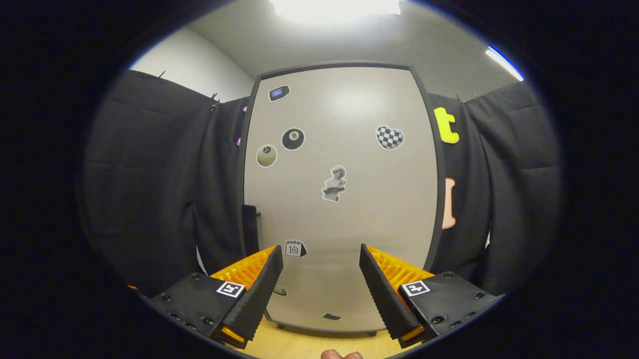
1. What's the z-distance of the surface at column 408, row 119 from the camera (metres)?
That's 0.236 m.
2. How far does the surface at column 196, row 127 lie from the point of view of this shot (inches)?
Its depth is about 30.6 in.
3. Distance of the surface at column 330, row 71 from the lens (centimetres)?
It's 26.7 cm away.
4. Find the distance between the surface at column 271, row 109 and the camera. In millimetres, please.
Looks like 289 mm.
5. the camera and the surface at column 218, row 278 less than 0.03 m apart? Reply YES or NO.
NO.
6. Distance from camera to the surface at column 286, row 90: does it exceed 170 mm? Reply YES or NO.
YES.
